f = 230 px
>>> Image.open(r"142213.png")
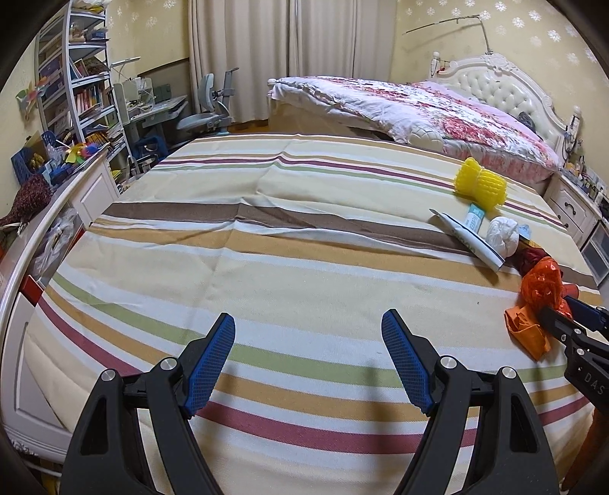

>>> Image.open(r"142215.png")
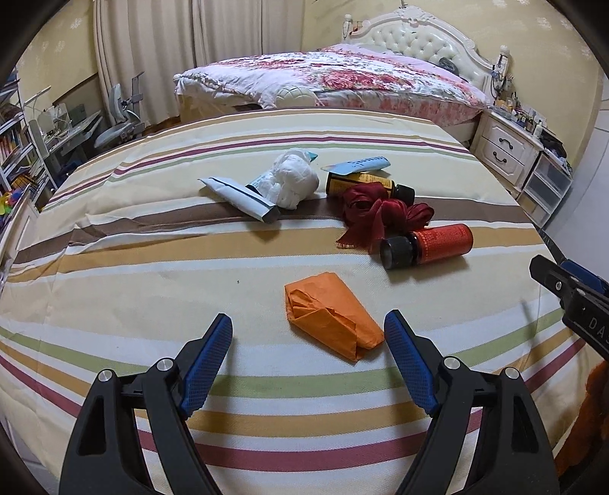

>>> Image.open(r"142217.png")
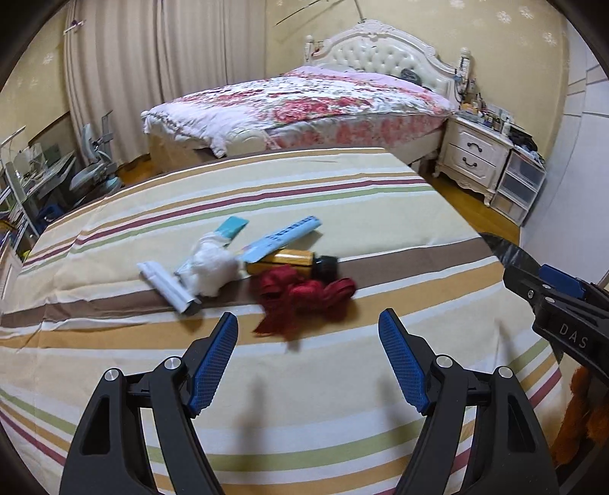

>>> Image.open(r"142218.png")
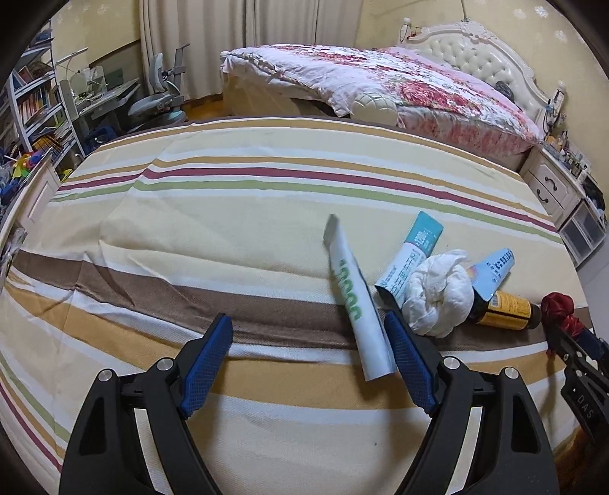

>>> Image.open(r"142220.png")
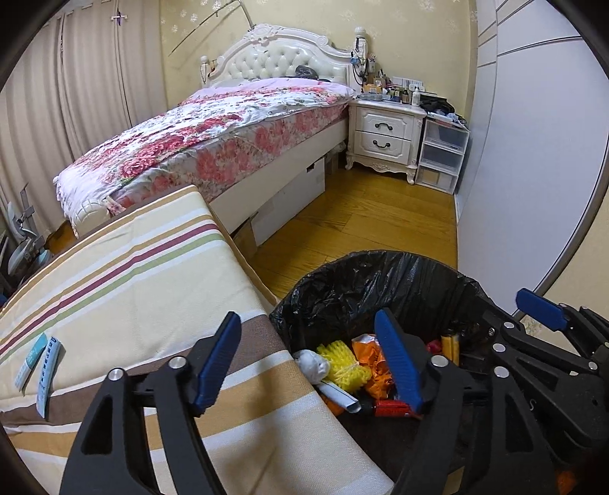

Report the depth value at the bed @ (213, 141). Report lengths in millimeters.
610

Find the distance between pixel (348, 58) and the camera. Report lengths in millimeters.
1359

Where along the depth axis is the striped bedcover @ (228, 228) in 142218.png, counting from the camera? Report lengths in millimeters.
155

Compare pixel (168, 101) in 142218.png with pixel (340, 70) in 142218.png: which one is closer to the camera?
pixel (340, 70) in 142218.png

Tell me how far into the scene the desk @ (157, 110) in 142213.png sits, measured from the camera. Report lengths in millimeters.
1274

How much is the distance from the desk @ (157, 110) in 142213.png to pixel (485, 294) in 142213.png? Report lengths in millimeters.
2085

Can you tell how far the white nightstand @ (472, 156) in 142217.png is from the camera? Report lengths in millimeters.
1274

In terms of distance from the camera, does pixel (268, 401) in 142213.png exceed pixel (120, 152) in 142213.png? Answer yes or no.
no

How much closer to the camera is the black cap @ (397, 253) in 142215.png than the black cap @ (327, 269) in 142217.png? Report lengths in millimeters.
36

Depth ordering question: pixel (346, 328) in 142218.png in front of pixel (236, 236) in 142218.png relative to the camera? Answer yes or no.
yes

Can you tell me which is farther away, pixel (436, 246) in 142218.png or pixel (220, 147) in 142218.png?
pixel (220, 147) in 142218.png

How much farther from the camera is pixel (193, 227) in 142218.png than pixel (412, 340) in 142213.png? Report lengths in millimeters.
69

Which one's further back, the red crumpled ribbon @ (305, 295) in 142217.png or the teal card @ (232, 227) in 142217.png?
teal card

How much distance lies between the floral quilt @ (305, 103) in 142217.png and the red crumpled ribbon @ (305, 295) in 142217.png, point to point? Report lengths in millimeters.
702

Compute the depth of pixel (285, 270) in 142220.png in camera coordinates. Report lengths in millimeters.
1021

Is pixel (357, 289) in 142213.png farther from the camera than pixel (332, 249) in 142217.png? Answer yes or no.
no

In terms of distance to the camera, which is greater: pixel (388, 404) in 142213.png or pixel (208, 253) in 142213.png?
pixel (208, 253) in 142213.png

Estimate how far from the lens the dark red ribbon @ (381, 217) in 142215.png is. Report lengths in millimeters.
146

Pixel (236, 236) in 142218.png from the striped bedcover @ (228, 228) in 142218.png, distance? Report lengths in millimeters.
10

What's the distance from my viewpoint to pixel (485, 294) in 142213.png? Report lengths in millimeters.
153

